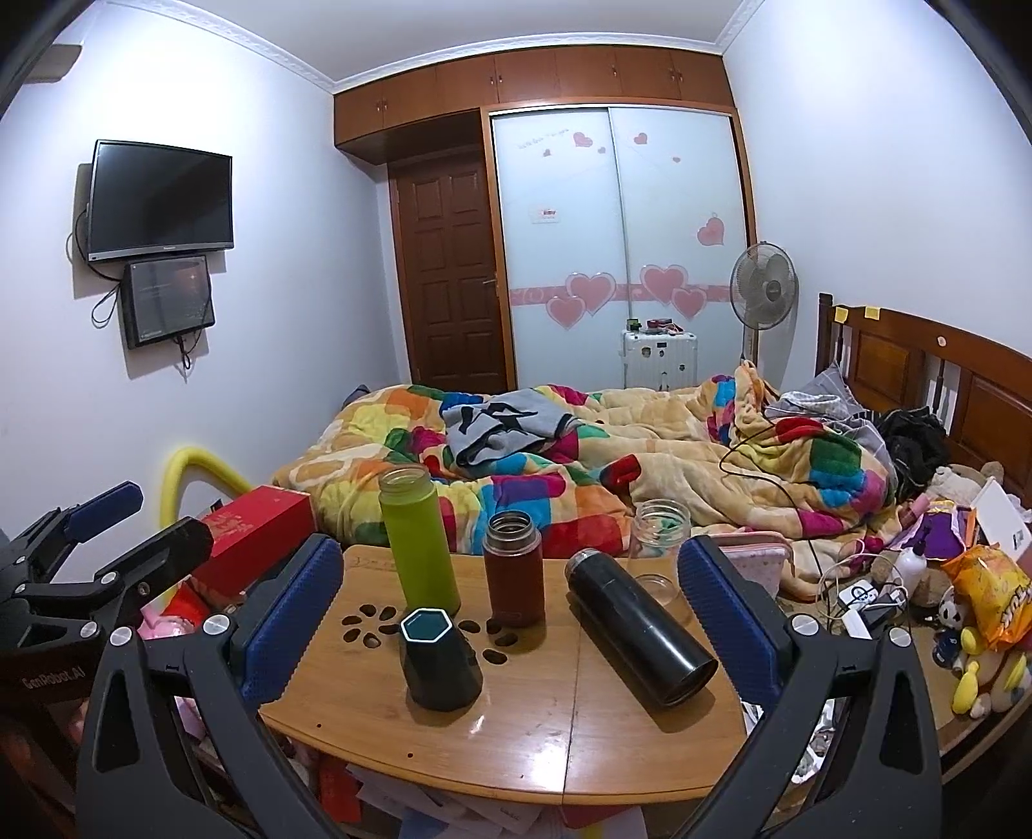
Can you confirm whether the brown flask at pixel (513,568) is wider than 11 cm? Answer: no
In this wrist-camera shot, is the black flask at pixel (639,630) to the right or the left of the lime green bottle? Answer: right
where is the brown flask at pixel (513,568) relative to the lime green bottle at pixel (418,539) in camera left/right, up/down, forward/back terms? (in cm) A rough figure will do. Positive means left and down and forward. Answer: (-10, +3, -1)
